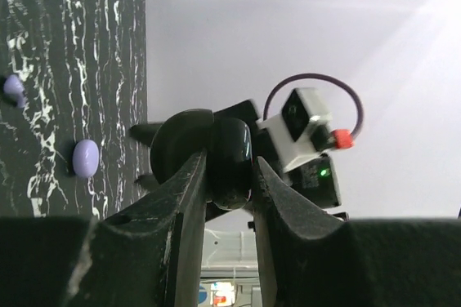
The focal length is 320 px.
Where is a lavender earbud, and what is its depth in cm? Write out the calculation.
Pixel: (14, 88)
Endpoints: (6, 79), (25, 100)
Size in pixels = √((25 - 6)² + (100 - 79)²) = 28 px
Physical size ≈ 2.3 cm
Depth = focal length · physical size / size in pixels = 320 · 2.3 / 28 = 26.3 cm
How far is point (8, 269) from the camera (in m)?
0.030
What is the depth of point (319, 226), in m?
0.069
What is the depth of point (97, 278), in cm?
3.4
